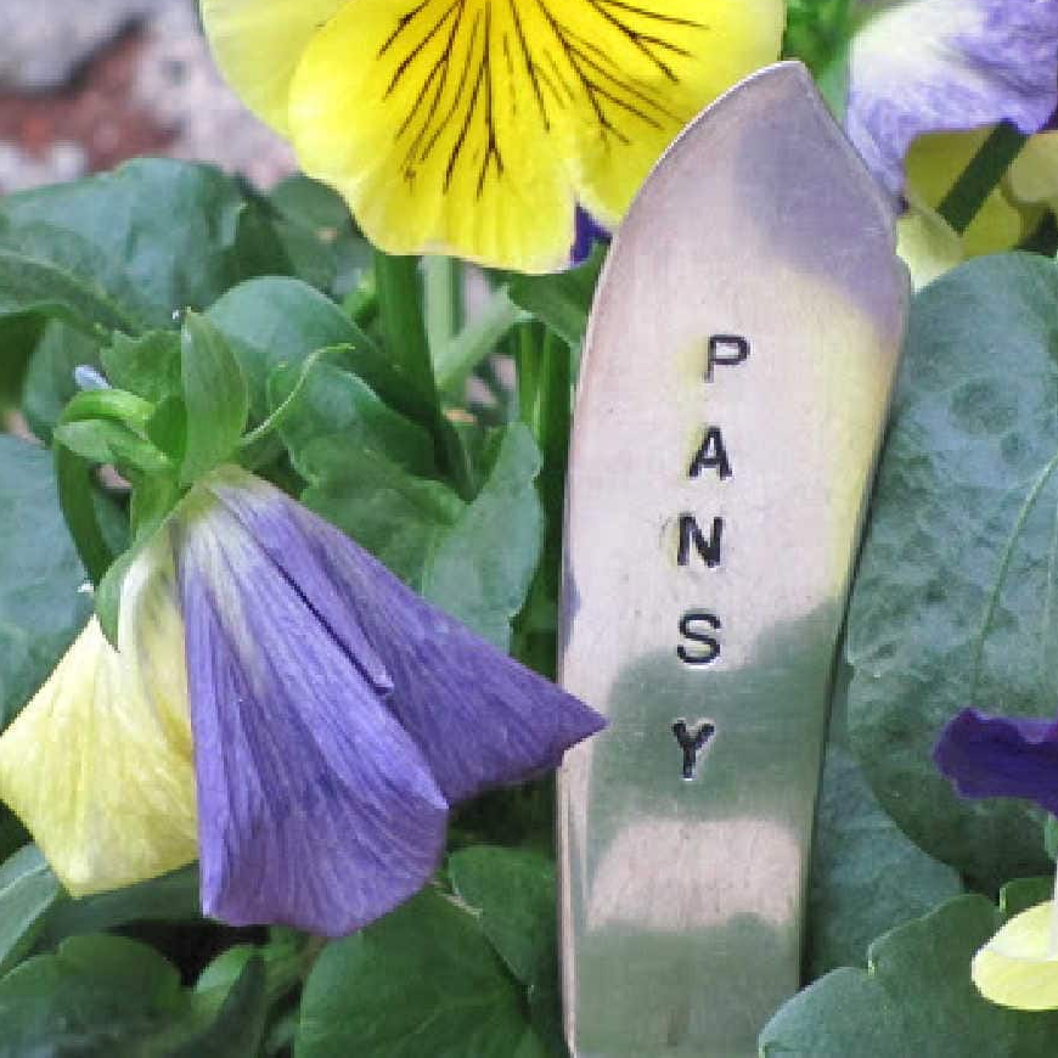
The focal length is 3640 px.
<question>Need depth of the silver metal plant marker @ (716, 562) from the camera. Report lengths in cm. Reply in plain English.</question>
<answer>It's roughly 26.5 cm from the lens.</answer>
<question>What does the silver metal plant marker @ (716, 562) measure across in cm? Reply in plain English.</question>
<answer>Looks like 2.0 cm.</answer>
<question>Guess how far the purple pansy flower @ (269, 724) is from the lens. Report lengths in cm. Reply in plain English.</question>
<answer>About 24.5 cm from the camera.</answer>
